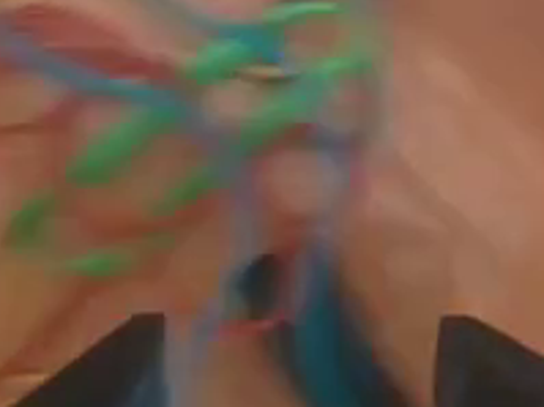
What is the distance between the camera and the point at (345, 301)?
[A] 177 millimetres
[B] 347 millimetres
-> A
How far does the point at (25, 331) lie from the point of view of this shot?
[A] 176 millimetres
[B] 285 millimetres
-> A
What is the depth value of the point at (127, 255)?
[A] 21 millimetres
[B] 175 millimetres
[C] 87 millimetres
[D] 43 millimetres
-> B
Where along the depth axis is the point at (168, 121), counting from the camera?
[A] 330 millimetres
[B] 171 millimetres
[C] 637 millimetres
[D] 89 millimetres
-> B
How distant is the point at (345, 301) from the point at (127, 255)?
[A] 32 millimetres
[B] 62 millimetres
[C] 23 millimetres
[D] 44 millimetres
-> D
